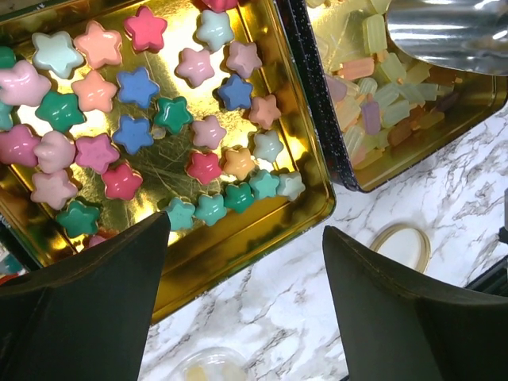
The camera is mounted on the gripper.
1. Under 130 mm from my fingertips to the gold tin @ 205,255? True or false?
true
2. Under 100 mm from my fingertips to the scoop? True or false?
false
